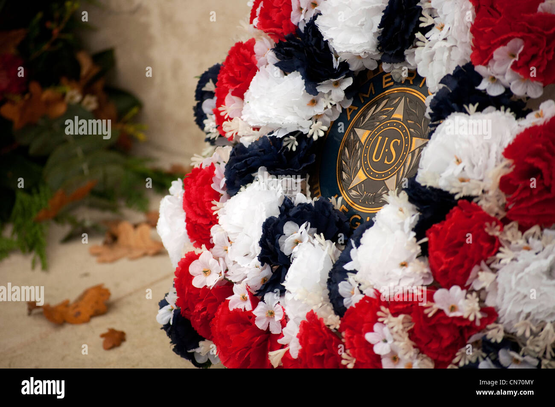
(1) Please give distance of the white carnation at (466, 151) from the navy blue carnation at (468, 96).
Solution: 0.054 metres
(2) please estimate depth for the red carnation at (234, 76)
Solution: 0.759 metres
(3) Depth of the navy blue carnation at (468, 96) from the viewer?
Solution: 0.605 metres
